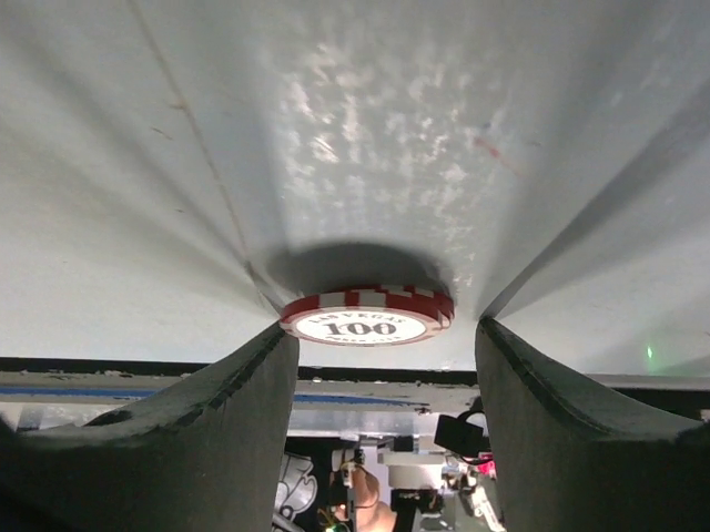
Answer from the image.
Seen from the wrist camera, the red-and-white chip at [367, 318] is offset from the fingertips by 4 mm to the left.
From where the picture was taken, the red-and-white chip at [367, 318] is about 113 mm away.
